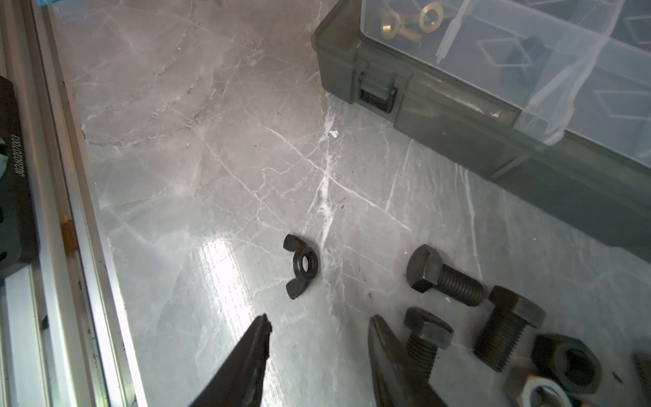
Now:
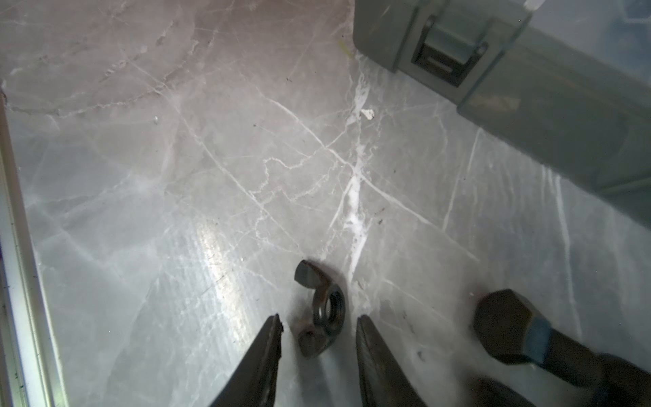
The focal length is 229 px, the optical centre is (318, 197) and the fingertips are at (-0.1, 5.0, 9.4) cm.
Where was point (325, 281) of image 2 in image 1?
[302, 244]
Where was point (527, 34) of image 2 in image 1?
[412, 84]
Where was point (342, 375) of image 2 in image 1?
[317, 311]
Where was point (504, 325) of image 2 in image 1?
[417, 266]
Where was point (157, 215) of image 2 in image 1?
[189, 210]
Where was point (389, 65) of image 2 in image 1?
[348, 99]
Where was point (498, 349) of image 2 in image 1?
[413, 281]
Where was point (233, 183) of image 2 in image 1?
[241, 186]
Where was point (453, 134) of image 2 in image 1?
[393, 144]
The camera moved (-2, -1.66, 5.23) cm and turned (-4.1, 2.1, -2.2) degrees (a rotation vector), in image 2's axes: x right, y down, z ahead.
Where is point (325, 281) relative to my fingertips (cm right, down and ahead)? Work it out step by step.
Same point in image 1: (302, 244)
Lens distortion: small
With the camera's turn undone = (302, 244) rotated by (4.1, -2.1, 2.2) degrees = (292, 226)
Disparity in y = 226 - 281 = -55 px
Pixels from centre = 226 - 197 = 29 px
Depth = (focal length * move down - pixels from centre * move ahead) / disparity = (229 * (-1.66) - 29 * 5.23) / (-55) = (-380.14 - 151.67) / (-55) = -531.81 / (-55) = 9.7 cm
Right of the camera = (x - centre x) * depth / focal length = (325 - 318) * 9.7 / 229 = 0.3 cm
Down from the camera = (y - centre y) * depth / focal length = (281 - 197) * 9.7 / 229 = 3.6 cm
From the fingertips = (right, down, depth) - fingertips = (0.3, 3.6, 9.7) - (-0.1, 5.0, 9.4) = (0.4, -1.4, 0.3) cm
Would the fingertips close on that exact spot? maybe
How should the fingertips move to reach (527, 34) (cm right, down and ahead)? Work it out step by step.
Same point in image 1: (412, 84)
Lens distortion: small
With the camera's turn undone = (412, 84) rotated by (4.1, -2.1, 2.2) degrees = (410, 68)
Disparity in x = 410 - 527 = -117 px
Pixels from centre = 410 - 318 = 92 px
Depth = (focal length * move right - pixels from centre * move ahead) / disparity = (229 * (-2) - 92 * 5.23) / (-117) = (-458 - 481.16) / (-117) = -939.16 / (-117) = 8.0 cm
Right of the camera ~ 7.4 cm
Down from the camera ~ -5.4 cm
From the fingertips = (right, down, depth) - fingertips = (7.4, -5.4, 8.0) - (-0.1, 5.0, 9.4) = (7.5, -10.4, -1.4) cm
Would the fingertips close on that exact spot? no
